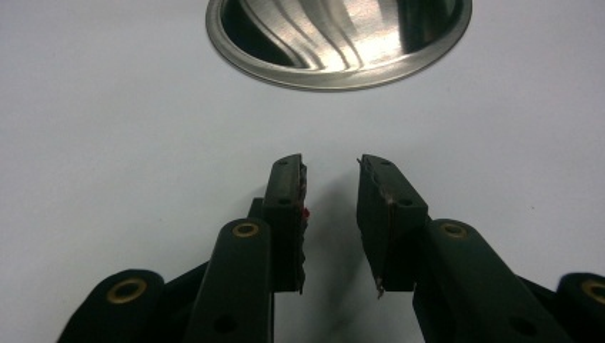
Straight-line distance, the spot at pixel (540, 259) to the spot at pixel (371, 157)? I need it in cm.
About 6.2 centimeters.
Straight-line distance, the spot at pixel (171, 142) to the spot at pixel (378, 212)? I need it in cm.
About 9.9 centimeters.
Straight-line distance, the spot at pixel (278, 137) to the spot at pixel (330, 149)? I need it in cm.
About 2.2 centimeters.
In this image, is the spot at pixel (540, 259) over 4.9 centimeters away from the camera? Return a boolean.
True
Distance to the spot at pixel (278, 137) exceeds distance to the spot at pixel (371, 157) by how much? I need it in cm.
About 3.8 centimeters.
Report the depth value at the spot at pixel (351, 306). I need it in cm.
About 9.4 centimeters.
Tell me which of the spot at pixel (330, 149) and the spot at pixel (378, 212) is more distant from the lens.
The spot at pixel (330, 149).
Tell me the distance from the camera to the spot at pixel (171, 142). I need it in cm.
About 13.4 centimeters.
